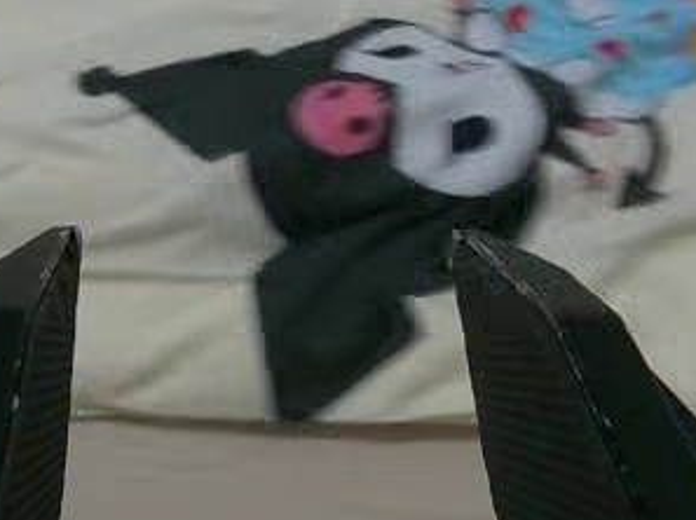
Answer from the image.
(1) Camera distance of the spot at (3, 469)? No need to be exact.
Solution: 7 cm.
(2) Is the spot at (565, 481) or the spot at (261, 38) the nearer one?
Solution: The spot at (565, 481).
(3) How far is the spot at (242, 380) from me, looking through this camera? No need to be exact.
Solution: 40 cm.
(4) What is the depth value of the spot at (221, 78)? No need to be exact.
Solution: 43 cm.
